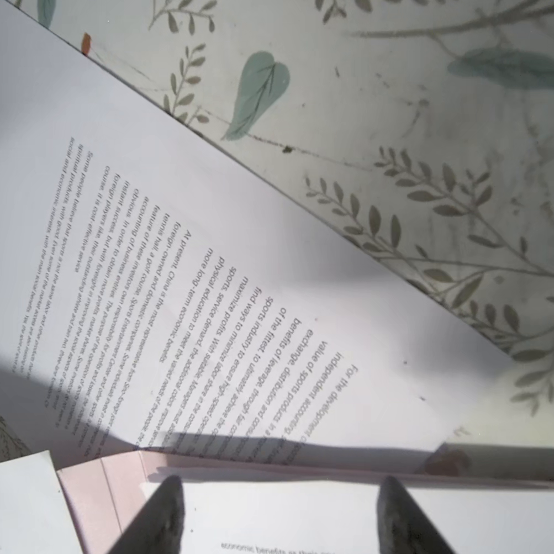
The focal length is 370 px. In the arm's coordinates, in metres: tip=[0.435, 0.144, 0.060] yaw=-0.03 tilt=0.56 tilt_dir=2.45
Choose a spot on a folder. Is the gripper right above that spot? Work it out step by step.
Folder: at (100, 496)
Going straight down, the gripper lands at: (336, 415)
Offset right in the picture ≈ -0.120 m
Offset up in the picture ≈ -0.063 m
Picture right, in the arm's axes = (cos(yaw), sin(yaw)) = (cos(-0.03), sin(-0.03)) = (1.000, -0.030)
Picture up, in the arm's axes = (-sin(yaw), cos(yaw)) = (0.030, 1.000)
Move = offset right · picture right + offset up · picture up = -0.120 · (1.000, -0.030) + (-0.063) · (0.030, 1.000) = (-0.122, -0.059) m
Goal = tip + move = (0.435, 0.144) + (-0.122, -0.059) = (0.313, 0.085) m
Distance to move = √((-0.122)² + (-0.059)²) = 0.136 m
Lined up (within 0.02 m)? 0.136 ≥ 0.02, so no
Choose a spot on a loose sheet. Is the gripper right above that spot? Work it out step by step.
Loose sheet: at (143, 221)
Going straight down, the gripper lands at: (336, 415)
Offset right in the picture ≈ -0.089 m
Offset up in the picture ≈ 0.066 m
Picture right, in the arm's axes = (cos(yaw), sin(yaw)) = (cos(-0.03), sin(-0.03)) = (1.000, -0.030)
Picture up, in the arm's axes = (-sin(yaw), cos(yaw)) = (0.030, 1.000)
Move = offset right · picture right + offset up · picture up = -0.089 · (1.000, -0.030) + 0.066 · (0.030, 1.000) = (-0.087, 0.069) m
Goal = tip + move = (0.435, 0.144) + (-0.087, 0.069) = (0.348, 0.213) m
Distance to move = √((-0.087)² + 0.069²) = 0.111 m
Lined up (within 0.02 m)? 0.111 ≥ 0.02, so no
